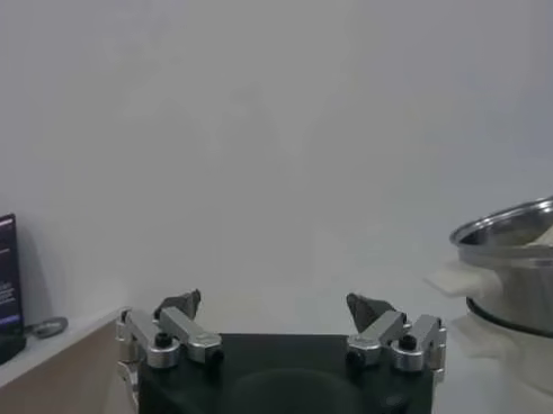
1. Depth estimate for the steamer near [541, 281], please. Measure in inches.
11.7 in
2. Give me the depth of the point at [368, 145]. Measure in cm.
71.8 cm
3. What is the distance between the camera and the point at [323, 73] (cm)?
72.8 cm
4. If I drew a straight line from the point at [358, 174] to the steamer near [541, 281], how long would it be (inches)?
17.5 in
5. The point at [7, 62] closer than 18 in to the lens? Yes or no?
no
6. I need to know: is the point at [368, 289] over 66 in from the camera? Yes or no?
no
